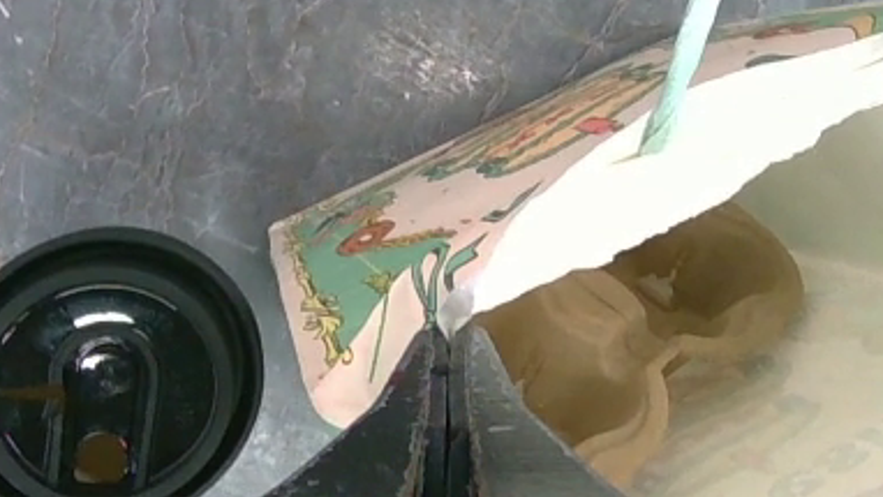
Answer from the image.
How much further along its pointing direction must the tool tip go to reach the level of the black lid at (100, 377)?
around 4.9 centimetres
lateral delta fingertips to the black lid at (100, 377)
left: 9.9 centimetres
